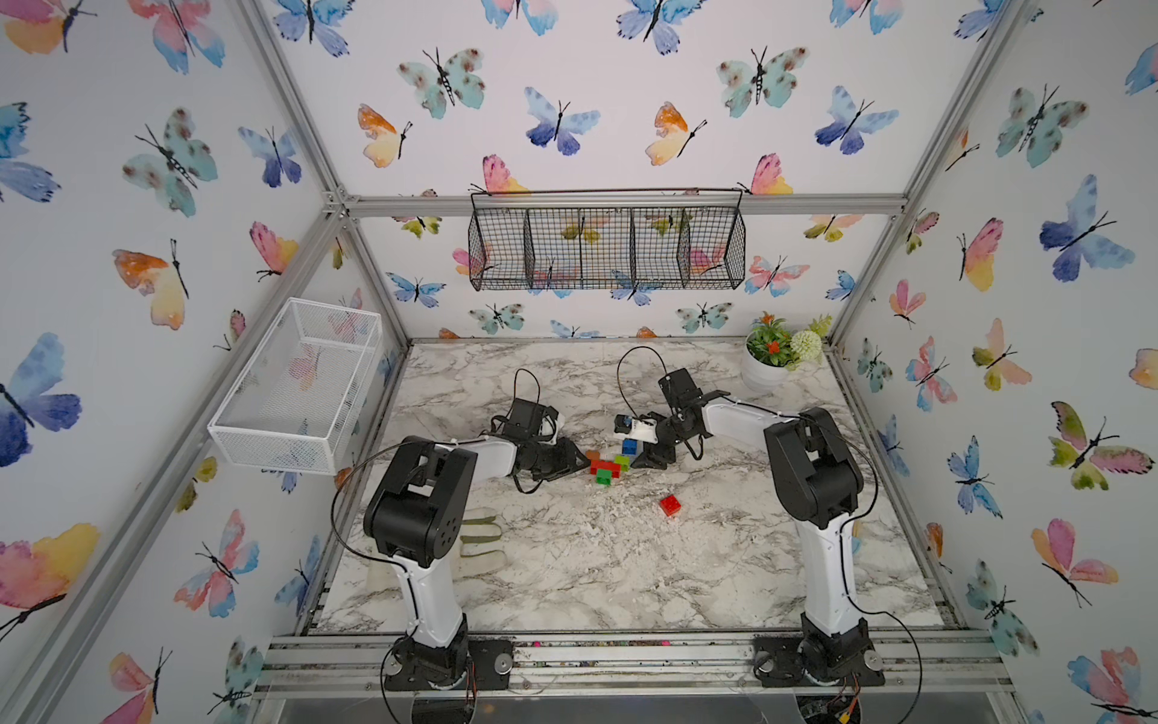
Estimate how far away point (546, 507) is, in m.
0.935
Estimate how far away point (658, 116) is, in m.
0.848
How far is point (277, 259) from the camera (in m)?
0.813
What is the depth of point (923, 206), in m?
0.936
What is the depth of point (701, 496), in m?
0.951
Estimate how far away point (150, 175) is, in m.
0.593
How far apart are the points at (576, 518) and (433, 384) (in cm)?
51.6
